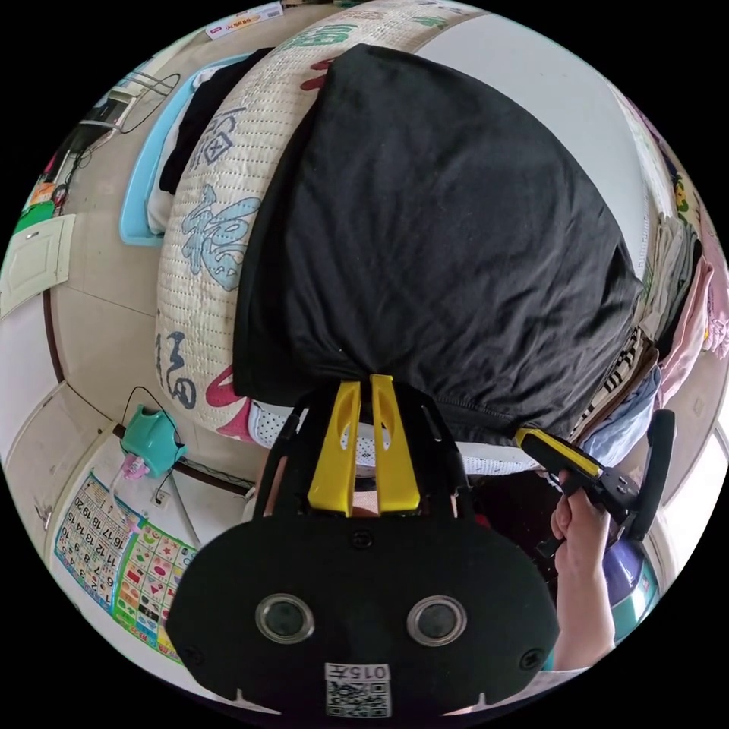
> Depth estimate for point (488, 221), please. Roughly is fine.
5 inches
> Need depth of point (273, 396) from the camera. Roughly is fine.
7 inches
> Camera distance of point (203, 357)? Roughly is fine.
6 inches
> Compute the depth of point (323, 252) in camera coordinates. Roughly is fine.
5 inches
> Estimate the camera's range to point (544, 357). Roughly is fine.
7 inches
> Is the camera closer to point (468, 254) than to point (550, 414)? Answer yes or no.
yes
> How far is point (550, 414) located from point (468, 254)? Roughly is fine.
10 inches
